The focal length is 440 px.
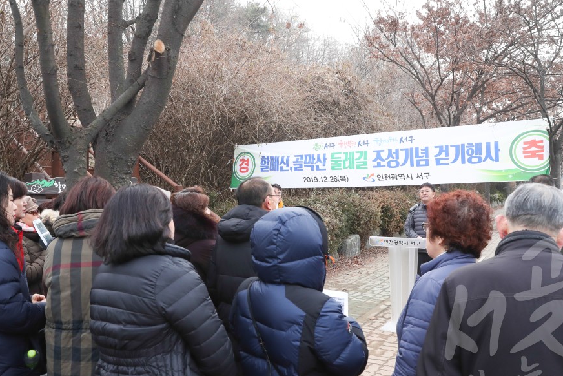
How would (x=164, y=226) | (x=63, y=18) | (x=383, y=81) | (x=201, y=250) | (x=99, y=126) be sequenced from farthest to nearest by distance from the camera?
1. (x=383, y=81)
2. (x=63, y=18)
3. (x=99, y=126)
4. (x=201, y=250)
5. (x=164, y=226)

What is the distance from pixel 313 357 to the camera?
1777mm

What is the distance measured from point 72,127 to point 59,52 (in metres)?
3.51

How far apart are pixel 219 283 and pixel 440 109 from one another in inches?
354

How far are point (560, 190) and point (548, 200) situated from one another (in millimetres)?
182

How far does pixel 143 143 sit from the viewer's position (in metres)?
4.06

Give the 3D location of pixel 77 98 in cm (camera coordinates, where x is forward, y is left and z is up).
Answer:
(415, 194, 85)

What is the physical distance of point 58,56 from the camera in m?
6.80

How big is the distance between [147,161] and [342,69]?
7217 mm

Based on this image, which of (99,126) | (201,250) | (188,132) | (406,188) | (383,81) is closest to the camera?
(201,250)

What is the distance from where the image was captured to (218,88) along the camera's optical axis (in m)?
9.46

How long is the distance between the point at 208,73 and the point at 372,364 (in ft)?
23.5

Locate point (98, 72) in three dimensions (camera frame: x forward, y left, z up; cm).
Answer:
(786, 329, 208)

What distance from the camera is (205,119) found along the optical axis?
946cm

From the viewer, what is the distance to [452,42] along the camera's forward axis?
9.43 m

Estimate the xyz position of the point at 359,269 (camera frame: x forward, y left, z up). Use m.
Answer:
(9.16, -1.60, -1.69)

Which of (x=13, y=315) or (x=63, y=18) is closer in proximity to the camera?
(x=13, y=315)

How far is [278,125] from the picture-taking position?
10.1m

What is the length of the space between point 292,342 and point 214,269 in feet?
3.89

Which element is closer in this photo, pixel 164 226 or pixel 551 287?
pixel 551 287

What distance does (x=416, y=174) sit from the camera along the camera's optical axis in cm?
695

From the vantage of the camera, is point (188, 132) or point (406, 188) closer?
point (188, 132)

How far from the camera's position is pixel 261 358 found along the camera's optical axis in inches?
74.3
